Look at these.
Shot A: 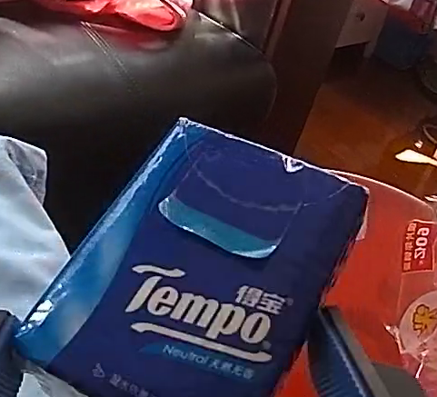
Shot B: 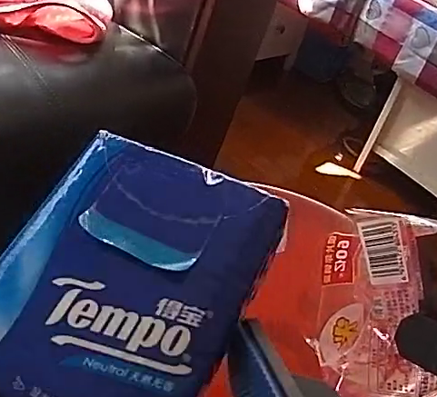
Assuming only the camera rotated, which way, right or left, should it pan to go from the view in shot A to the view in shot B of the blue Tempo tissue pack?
Right
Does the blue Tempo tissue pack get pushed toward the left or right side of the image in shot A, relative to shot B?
Right
